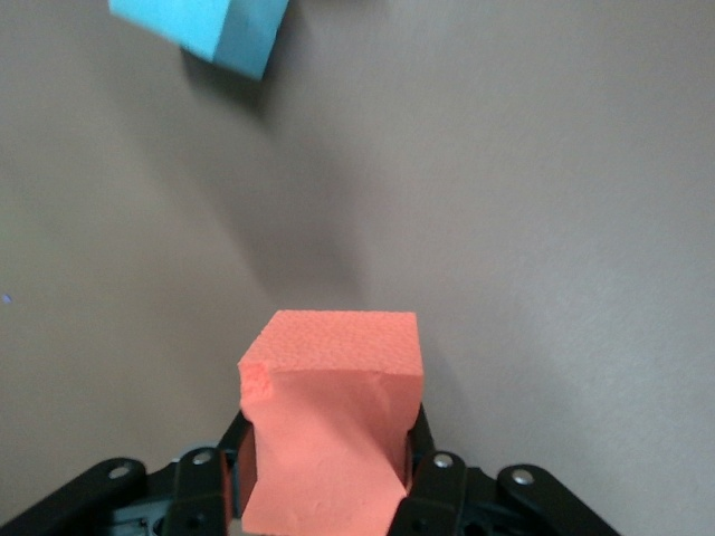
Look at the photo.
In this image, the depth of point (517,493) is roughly 10.0 centimetres.
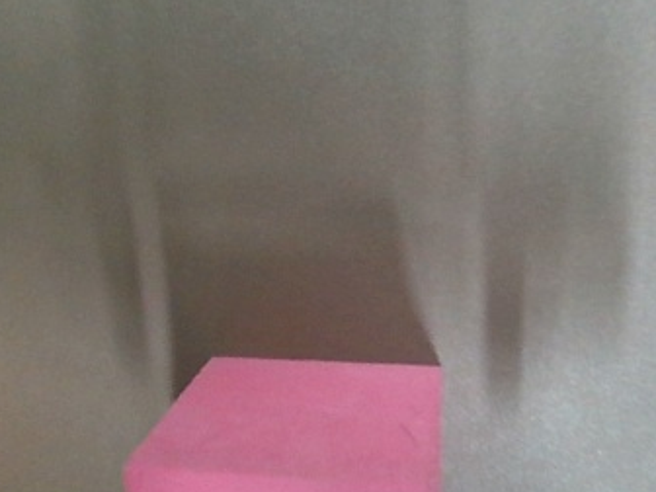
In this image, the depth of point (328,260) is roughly 18.6 centimetres.
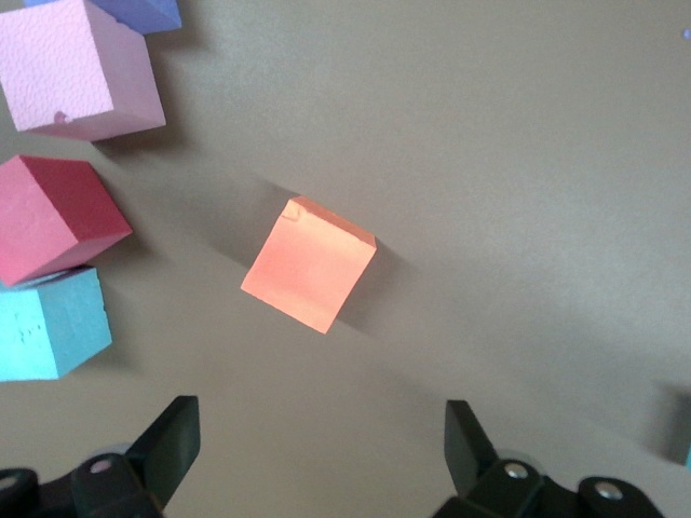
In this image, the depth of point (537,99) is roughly 27.6 centimetres.
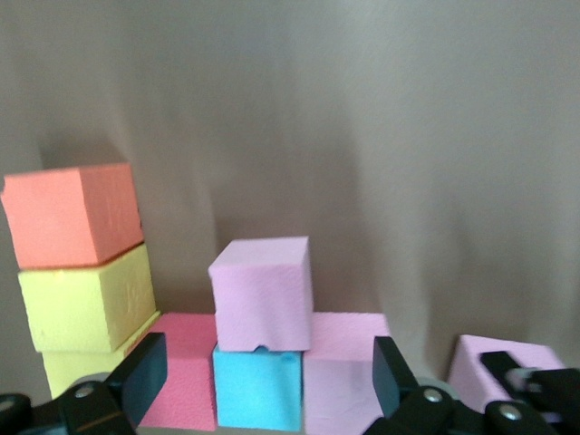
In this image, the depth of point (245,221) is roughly 26.9 centimetres.
